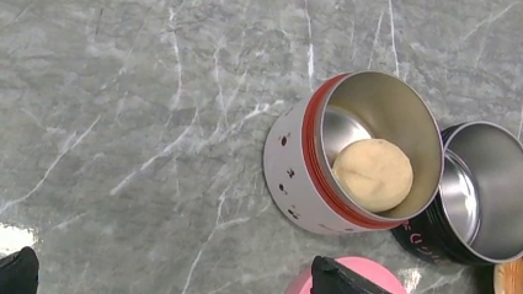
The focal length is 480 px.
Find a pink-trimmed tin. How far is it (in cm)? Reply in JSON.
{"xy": [367, 105], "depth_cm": 37.7}
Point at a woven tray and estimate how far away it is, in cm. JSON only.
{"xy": [515, 278], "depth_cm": 45.6}
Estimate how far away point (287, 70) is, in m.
0.414
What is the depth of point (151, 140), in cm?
36.0
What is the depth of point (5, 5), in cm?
33.6
